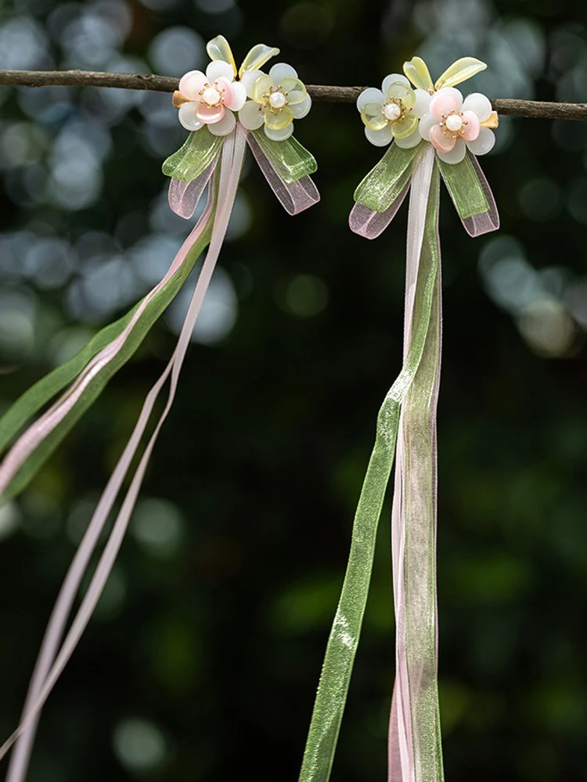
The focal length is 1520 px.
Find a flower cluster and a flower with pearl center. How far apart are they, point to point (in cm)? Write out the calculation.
Flower cluster: at (430, 112), depth: about 53.6 cm
Flower with pearl center: at (274, 101), depth: about 53.3 cm
Gap across the image: about 5.5 cm
Depth gap = 53.6 - 53.3 = 0.3 cm
Distance = sqrt(gap across the image^2 + depth gap^2) = sqrt(5.5^2 + 0.3^2) = 5.5 cm
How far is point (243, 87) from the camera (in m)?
0.536
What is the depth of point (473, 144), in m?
0.541
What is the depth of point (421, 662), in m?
0.509
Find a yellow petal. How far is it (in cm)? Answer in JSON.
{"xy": [459, 72], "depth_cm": 54.3}
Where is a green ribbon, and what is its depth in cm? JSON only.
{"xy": [388, 177], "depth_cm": 54.6}
